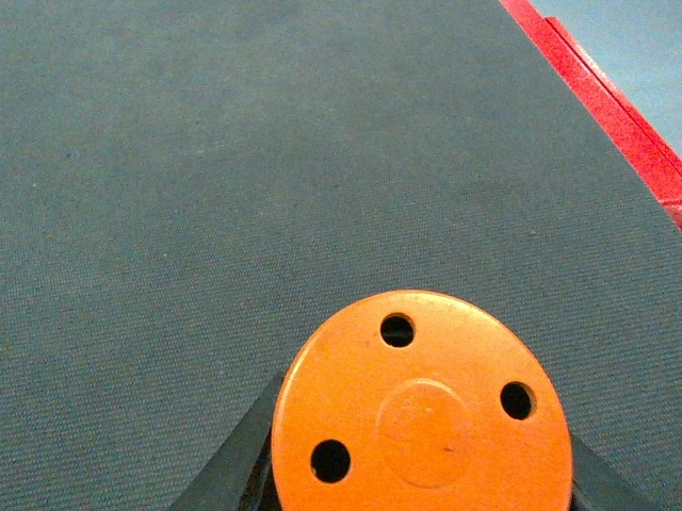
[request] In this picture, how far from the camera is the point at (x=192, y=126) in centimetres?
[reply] 30.5 cm
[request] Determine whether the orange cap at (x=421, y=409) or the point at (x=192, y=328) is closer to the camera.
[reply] the orange cap at (x=421, y=409)
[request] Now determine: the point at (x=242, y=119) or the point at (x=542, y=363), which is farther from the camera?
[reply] the point at (x=242, y=119)
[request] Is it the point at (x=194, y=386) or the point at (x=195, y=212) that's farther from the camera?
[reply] the point at (x=195, y=212)
